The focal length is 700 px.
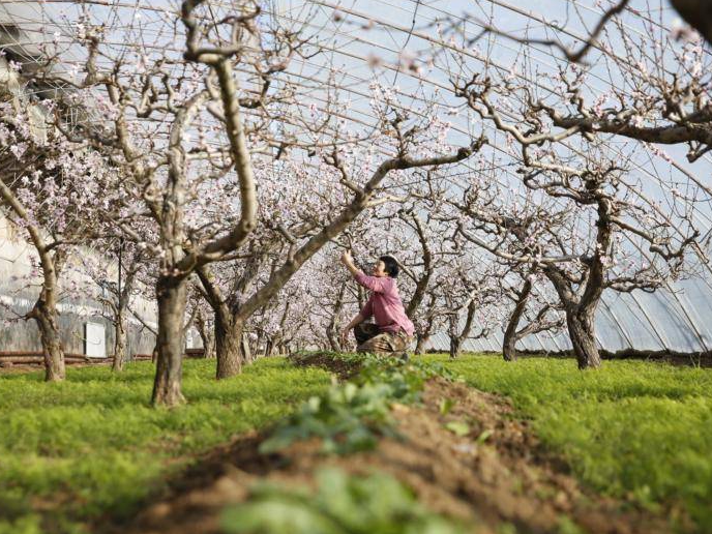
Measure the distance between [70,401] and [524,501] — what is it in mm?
6457

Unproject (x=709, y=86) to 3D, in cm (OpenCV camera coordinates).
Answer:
(445, -228, 897)

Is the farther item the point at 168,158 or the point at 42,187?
the point at 42,187

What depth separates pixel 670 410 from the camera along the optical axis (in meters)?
7.19

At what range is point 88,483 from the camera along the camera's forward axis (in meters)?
4.67

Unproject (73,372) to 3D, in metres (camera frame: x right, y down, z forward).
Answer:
(-5.64, 2.10, 13.88)

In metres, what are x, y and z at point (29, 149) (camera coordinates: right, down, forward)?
(-5.93, -2.13, 12.57)

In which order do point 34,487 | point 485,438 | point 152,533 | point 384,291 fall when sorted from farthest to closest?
1. point 384,291
2. point 485,438
3. point 34,487
4. point 152,533

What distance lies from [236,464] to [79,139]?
666cm

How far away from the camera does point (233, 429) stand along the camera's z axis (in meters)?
6.55

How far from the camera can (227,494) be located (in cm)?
322

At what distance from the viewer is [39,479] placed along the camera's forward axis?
4642mm

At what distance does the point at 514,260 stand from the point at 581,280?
2974mm

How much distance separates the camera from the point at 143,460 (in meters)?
5.32

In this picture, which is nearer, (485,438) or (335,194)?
(485,438)

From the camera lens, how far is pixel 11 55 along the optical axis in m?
14.8

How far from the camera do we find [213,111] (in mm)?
7350

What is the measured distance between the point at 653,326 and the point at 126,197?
554 inches

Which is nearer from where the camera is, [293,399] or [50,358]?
[293,399]

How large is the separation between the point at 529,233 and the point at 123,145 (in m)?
10.2

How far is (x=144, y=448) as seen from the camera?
5.84 metres

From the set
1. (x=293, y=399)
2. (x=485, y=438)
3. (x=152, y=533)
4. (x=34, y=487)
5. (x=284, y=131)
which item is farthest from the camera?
(x=284, y=131)

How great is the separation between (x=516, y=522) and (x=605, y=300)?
18.0 meters
